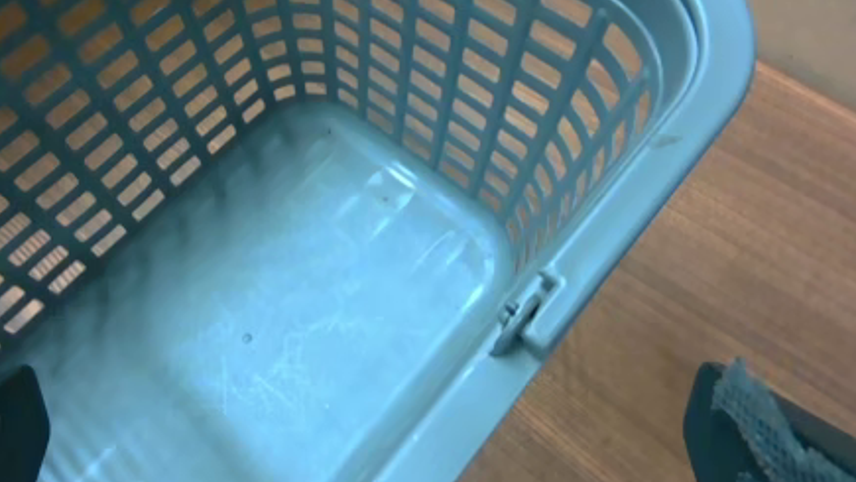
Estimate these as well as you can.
[INFO] the basket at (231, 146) approach-axis distance ahead of gripper: 0.381m
[INFO] the basket sideways distance from gripper: 0.107m left
